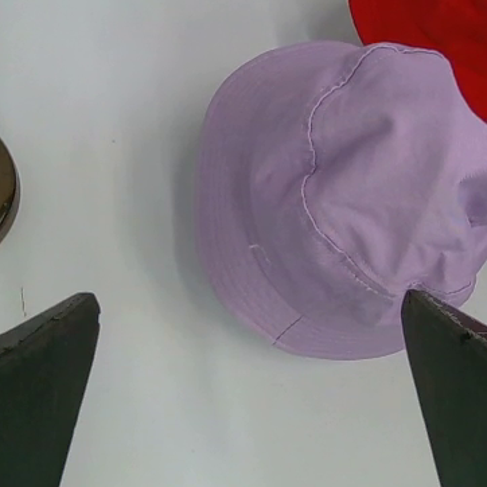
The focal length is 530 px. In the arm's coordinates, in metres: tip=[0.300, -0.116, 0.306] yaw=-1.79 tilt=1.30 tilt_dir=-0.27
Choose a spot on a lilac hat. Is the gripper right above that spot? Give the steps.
Lilac hat: pixel (358, 197)
Going straight down, the gripper lands at: (178, 412)
Gap right in the picture ≈ 0.072 m
Gap up in the picture ≈ 0.084 m
Picture right, in the arm's axes = (cos(yaw), sin(yaw)) = (cos(-1.79), sin(-1.79)) = (-0.217, -0.976)
Picture up, in the arm's axes = (-sin(yaw), cos(yaw)) = (0.976, -0.217)
Move = gap right × picture right + gap up × picture up = 0.072 × (-0.217, -0.976) + 0.084 × (0.976, -0.217) = (0.066, -0.088) m
New position = tip + move = (0.300, -0.116) + (0.066, -0.088) = (0.366, -0.204) m
Length of the move = √(0.066² + (-0.088)²) = 0.110 m
Lined up (within 0.02 m)? 0.110 ≥ 0.02, so no
